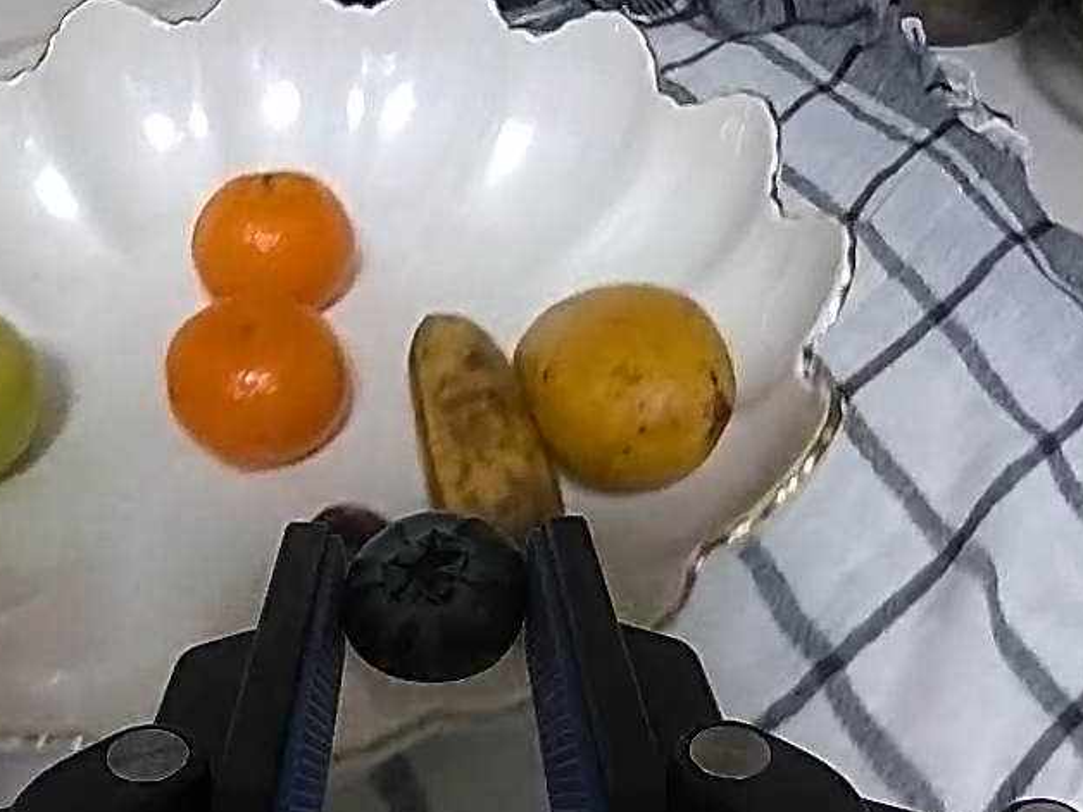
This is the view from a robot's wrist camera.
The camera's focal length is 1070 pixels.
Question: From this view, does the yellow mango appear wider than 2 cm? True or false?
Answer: true

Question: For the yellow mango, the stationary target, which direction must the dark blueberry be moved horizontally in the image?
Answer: right

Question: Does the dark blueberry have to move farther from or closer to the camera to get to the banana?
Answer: farther

